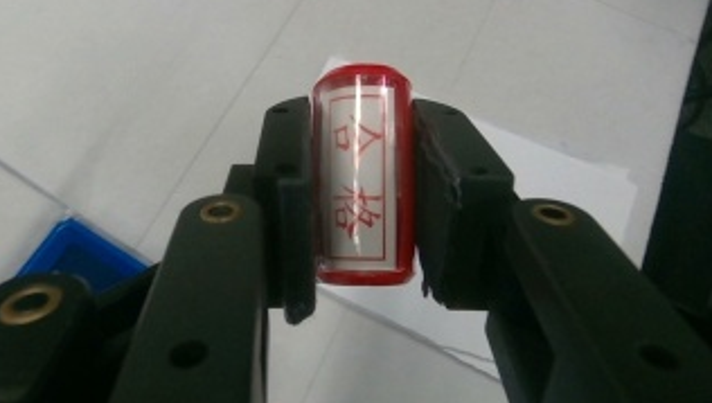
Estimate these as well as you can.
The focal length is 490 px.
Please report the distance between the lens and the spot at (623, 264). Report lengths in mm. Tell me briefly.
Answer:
I'd say 70mm.
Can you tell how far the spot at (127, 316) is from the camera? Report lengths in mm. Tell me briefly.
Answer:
73mm.
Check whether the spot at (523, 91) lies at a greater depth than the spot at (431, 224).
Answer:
Yes
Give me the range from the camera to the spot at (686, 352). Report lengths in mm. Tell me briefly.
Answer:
The camera is 56mm from the spot at (686, 352).
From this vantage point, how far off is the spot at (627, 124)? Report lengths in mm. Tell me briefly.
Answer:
249mm or so.
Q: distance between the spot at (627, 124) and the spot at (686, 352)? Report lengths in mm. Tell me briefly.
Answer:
Roughly 223mm in a straight line.
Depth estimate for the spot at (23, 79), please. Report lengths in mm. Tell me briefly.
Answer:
Approximately 224mm.
